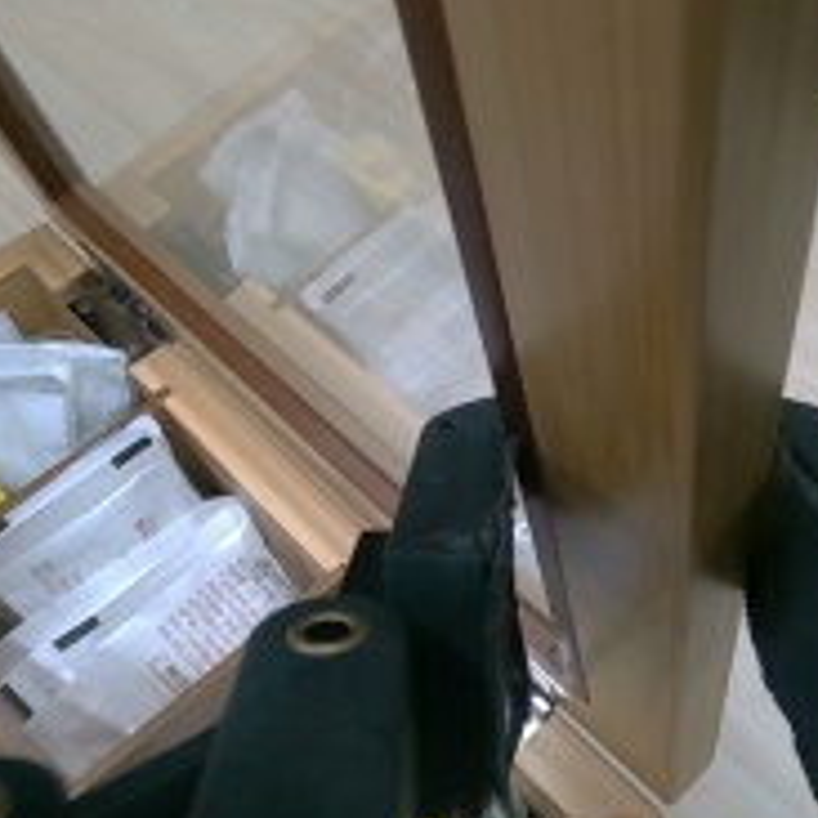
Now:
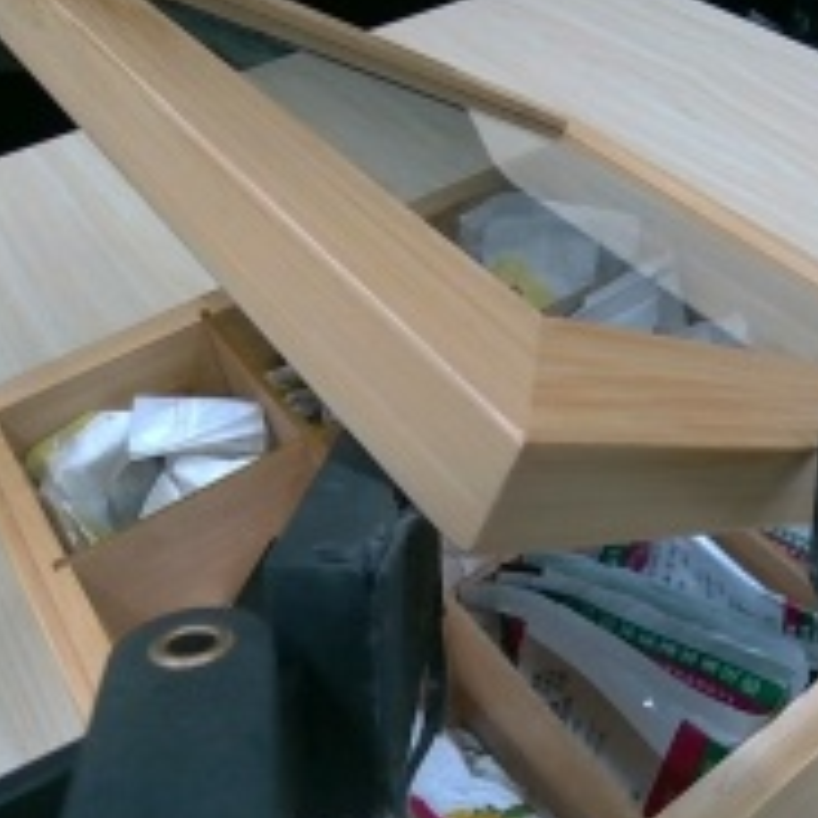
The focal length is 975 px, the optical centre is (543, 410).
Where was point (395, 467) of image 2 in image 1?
moved
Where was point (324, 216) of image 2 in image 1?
out of view
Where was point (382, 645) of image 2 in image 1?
on the gripper
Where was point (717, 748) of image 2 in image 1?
out of view
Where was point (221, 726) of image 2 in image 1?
on the gripper
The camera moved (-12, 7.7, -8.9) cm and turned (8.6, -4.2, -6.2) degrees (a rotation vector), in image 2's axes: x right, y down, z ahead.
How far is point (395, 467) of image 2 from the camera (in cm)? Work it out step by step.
Match in image 1: it moved, so can't triangulate
Estimated depth ≈ 8.4 cm
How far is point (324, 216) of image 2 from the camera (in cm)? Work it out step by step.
Match in image 1: out of view, so can't triangulate
Estimated depth ≈ 10.4 cm
